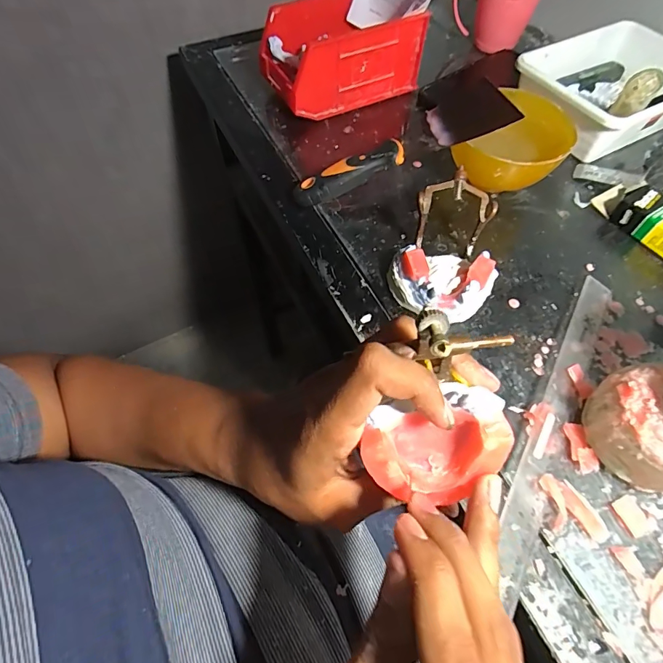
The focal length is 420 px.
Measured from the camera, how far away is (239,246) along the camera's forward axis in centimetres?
84.0

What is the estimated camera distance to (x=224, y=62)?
532mm

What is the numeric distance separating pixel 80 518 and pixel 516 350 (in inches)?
12.03

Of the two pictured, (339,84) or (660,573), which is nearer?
(660,573)

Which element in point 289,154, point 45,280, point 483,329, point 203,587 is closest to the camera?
point 203,587

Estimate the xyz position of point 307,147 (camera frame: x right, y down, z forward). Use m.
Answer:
(-0.027, -0.203, 0.444)

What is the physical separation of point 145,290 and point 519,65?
2.401ft

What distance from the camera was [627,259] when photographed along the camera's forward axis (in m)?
0.379

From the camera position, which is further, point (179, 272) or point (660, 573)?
point (179, 272)

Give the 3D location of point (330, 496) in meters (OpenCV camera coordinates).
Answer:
(-0.001, 0.084, 0.226)

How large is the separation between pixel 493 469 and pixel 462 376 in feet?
0.146

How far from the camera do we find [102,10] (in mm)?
504

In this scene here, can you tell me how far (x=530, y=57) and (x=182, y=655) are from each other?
1.912 ft

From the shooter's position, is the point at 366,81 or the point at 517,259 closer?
the point at 517,259

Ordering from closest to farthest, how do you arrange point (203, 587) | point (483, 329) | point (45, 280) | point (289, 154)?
point (203, 587)
point (483, 329)
point (289, 154)
point (45, 280)

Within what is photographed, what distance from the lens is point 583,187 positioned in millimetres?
420

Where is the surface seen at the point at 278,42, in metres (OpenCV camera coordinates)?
(-0.059, -0.320, 0.438)

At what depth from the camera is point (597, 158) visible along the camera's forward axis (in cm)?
43.4

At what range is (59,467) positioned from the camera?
0.830ft

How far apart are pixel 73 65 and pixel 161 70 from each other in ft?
0.383

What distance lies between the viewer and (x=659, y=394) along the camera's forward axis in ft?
0.846

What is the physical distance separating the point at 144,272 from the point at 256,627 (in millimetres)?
712

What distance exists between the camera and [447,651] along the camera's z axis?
0.485 feet
